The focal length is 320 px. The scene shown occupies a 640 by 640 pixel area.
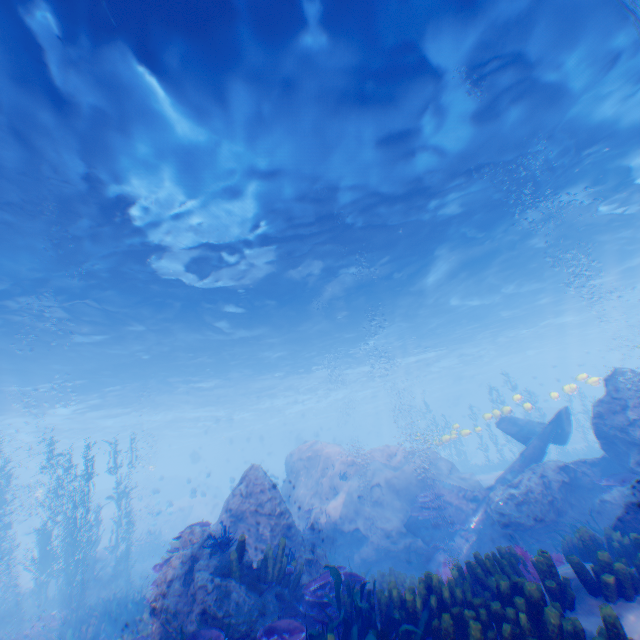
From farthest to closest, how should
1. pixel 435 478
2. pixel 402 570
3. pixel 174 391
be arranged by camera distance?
pixel 174 391 > pixel 435 478 > pixel 402 570

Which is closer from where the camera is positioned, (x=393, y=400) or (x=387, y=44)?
(x=387, y=44)

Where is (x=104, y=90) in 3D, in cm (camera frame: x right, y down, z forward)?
(-474, -505, 704)

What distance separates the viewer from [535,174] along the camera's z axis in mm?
12594

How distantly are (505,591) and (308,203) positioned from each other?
433 inches

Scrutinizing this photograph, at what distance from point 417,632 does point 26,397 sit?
29260 mm

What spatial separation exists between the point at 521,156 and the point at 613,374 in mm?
8240

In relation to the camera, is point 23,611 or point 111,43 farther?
point 23,611

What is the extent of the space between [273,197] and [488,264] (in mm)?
14268

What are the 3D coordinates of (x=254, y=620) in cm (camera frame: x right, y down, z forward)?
(-112, 514, 547)

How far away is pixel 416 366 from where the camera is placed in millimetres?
42906

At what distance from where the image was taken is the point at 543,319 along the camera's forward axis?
3409cm

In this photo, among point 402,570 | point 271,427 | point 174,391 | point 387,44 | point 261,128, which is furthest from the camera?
point 271,427

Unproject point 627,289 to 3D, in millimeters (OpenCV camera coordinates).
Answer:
(29173, -2894, 30359)

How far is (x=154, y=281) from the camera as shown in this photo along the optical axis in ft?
45.0

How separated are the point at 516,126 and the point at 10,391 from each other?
102ft

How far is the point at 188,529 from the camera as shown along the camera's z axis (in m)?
8.42

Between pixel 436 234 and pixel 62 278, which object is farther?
pixel 436 234

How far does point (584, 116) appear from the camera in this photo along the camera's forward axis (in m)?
10.5

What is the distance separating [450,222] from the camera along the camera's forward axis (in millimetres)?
14344

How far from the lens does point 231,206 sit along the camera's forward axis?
10812mm

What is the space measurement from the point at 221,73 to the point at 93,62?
2524 millimetres

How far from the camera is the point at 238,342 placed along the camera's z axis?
22.0 metres
